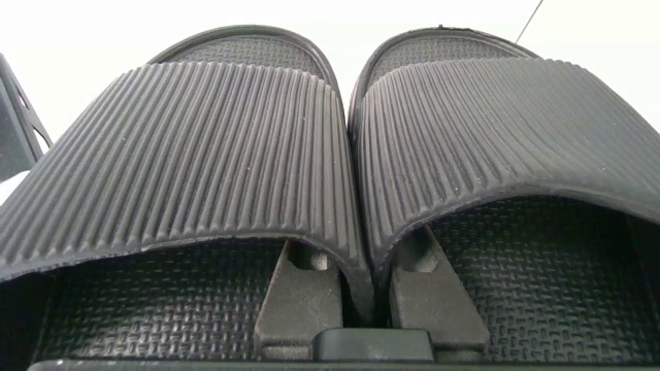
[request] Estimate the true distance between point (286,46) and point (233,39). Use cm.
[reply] 2.2 cm
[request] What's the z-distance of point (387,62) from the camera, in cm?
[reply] 13.0 cm
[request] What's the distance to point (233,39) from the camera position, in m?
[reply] 0.139 m
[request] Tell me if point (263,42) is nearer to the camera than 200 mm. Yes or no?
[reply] Yes
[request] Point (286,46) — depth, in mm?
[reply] 138 mm
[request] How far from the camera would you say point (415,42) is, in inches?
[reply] 5.5 in
